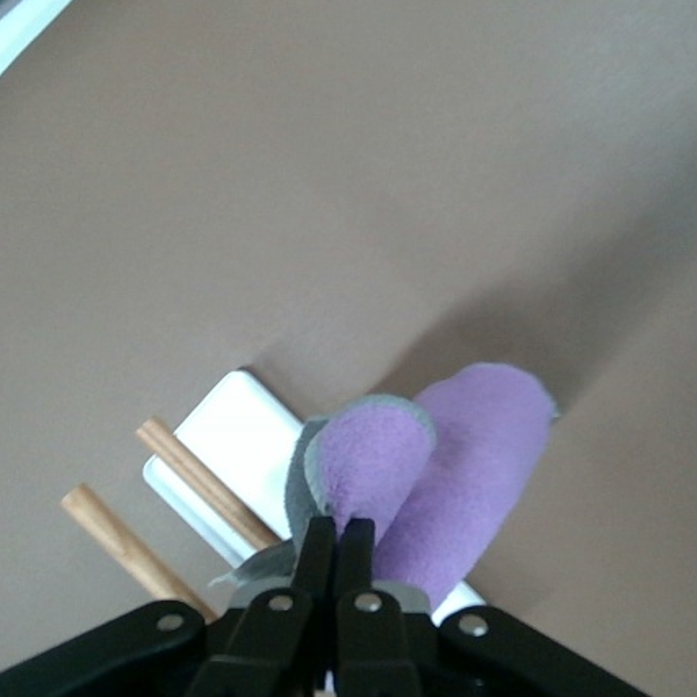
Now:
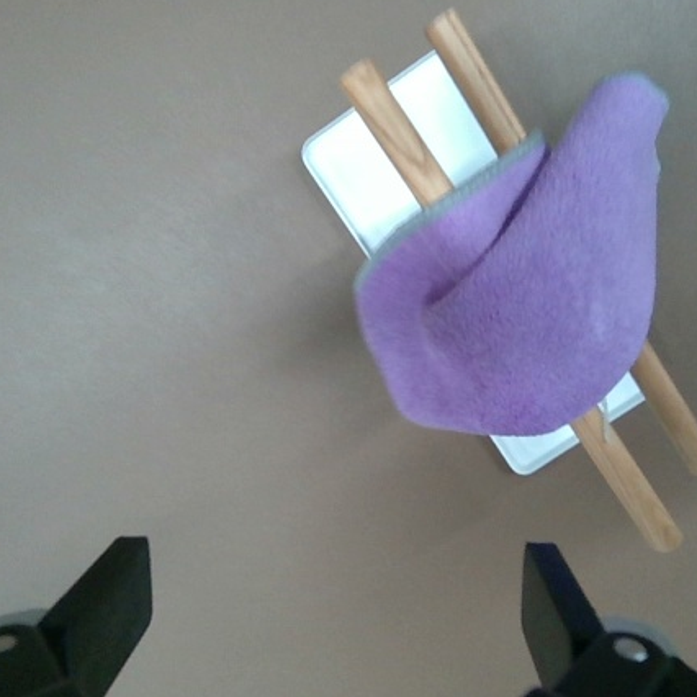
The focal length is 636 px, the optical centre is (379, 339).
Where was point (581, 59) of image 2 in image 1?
[346, 352]
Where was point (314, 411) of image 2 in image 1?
hidden
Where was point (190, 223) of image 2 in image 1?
[80, 533]
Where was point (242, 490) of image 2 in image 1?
out of view
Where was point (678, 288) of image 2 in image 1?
hidden
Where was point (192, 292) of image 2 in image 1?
[91, 584]
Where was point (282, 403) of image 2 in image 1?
hidden
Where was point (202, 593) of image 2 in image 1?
out of view
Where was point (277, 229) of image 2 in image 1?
[142, 528]
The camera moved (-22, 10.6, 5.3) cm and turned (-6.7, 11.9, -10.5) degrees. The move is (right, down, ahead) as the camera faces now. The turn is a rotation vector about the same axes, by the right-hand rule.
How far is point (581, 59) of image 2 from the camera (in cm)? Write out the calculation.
Same point in image 1: (346, 352)
Lens distortion: small
With the camera's turn undone = (346, 352) rotated by (6.7, -11.9, 10.5) degrees = (215, 258)
Shift in x = 215 − 581 = -366 px
Pixels from centre = 215 − 379 = -164 px
Depth = (focal length × move right − pixels from centre × move ahead) / shift = (636 × (-22) − (-164) × 5.3) / (-366) = (-13992 − (-869.2)) / (-366) = -13122.8 / (-366) = 35.9 cm
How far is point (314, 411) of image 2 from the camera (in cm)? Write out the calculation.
Same point in image 1: hidden, so can't triangulate
Estimated depth ≈ 38.9 cm
